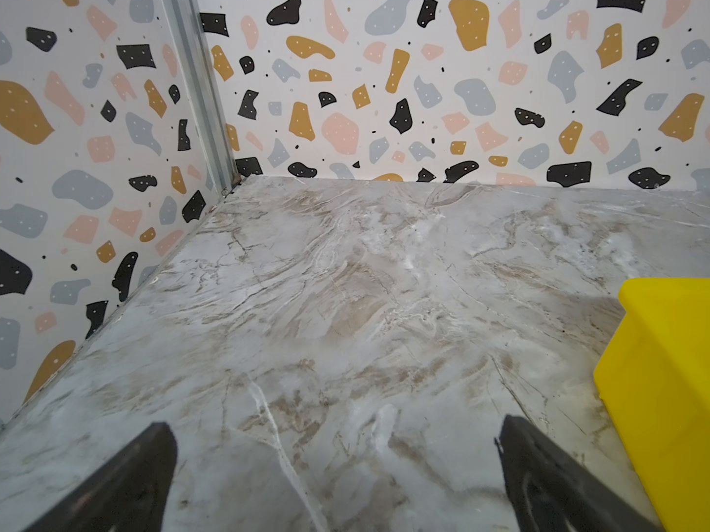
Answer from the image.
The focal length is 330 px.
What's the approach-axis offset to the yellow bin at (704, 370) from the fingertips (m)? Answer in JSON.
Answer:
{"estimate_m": 0.046}
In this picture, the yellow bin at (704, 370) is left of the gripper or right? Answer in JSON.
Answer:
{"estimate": "right"}
